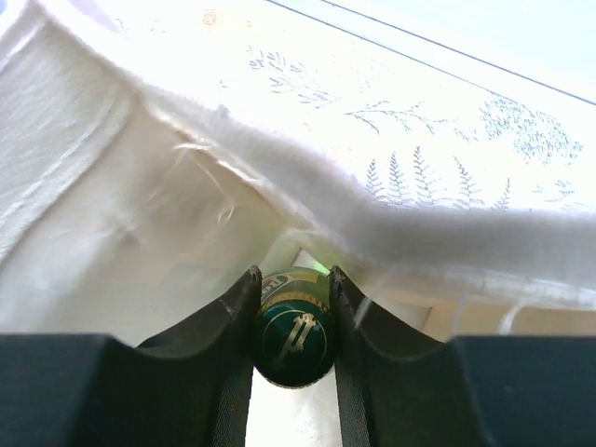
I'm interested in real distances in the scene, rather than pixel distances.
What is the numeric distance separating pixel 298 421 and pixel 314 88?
27.6 cm

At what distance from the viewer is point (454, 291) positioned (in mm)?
269

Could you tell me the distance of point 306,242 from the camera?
0.30m

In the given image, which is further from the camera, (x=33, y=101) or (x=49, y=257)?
(x=33, y=101)

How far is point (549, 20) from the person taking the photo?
289 millimetres

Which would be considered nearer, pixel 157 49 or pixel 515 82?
pixel 515 82

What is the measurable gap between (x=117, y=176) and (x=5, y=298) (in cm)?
13.7

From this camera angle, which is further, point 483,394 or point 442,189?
point 442,189

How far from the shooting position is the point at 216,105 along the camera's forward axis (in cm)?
33.8

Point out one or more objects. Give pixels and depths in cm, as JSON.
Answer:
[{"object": "green cap", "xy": [294, 340], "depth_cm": 10.9}]

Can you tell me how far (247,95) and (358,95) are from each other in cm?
10.1

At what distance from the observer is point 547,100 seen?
11.24 inches

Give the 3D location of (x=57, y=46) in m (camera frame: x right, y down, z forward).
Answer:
(-0.266, -0.200, 0.399)

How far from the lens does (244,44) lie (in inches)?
13.71

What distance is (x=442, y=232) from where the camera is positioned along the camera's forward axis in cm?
28.1

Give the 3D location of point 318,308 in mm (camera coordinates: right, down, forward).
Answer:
(6, 25, 114)

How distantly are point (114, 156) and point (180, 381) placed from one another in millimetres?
343

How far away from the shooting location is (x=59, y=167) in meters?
0.34
